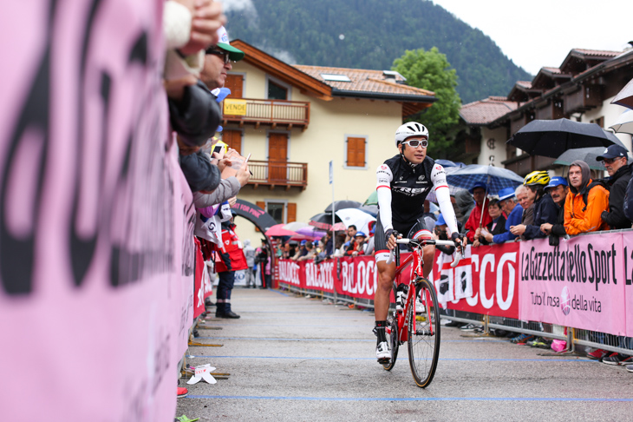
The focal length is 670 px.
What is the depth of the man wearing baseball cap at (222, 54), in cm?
378.0
